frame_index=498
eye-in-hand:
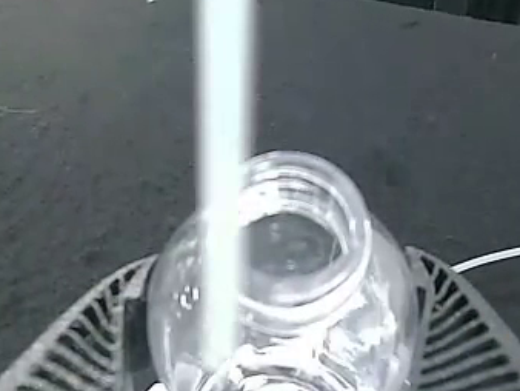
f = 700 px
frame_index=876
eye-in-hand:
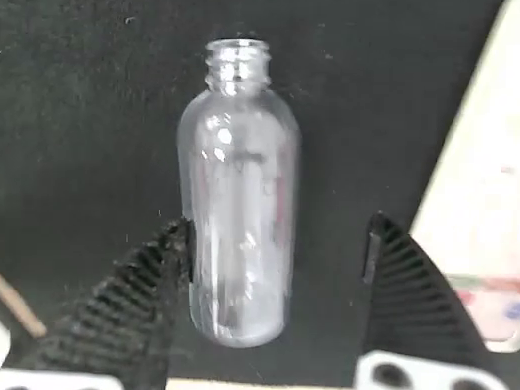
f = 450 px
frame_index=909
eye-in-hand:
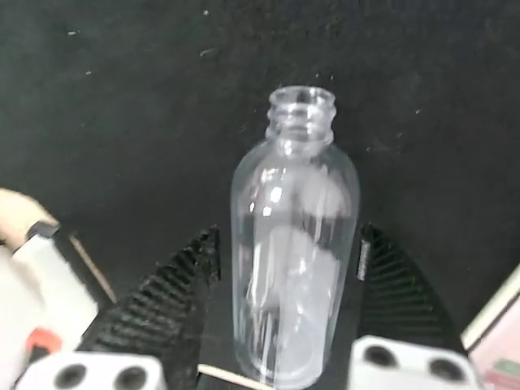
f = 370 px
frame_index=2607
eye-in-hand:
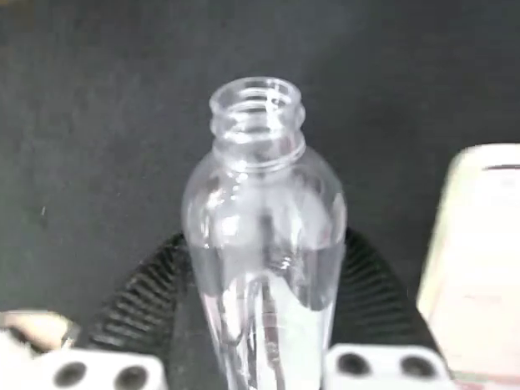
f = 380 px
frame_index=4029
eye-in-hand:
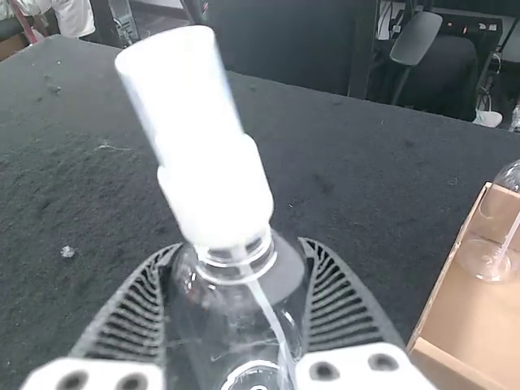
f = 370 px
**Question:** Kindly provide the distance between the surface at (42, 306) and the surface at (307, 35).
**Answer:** About 608 mm.

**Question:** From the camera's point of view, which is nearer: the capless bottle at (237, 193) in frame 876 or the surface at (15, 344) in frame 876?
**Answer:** The capless bottle at (237, 193) in frame 876.

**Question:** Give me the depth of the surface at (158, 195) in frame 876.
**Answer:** About 187 mm.

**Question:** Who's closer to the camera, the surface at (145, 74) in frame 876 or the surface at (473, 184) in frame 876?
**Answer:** The surface at (145, 74) in frame 876.

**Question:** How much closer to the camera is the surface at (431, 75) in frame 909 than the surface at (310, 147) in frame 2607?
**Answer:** 22 mm.

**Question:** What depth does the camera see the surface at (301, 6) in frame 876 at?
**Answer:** About 158 mm.

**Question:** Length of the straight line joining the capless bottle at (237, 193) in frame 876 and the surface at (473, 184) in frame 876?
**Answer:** About 99 mm.

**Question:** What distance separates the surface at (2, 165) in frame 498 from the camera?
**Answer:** About 357 mm.

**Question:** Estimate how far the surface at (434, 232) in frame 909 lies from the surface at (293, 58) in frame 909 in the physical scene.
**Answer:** About 84 mm.

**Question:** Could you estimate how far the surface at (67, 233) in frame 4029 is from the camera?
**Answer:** About 310 mm.

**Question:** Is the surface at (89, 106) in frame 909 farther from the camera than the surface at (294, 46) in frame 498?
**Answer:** No.

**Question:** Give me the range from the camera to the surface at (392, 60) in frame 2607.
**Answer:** About 115 mm.

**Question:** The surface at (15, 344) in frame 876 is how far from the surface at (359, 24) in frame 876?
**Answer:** About 209 mm.

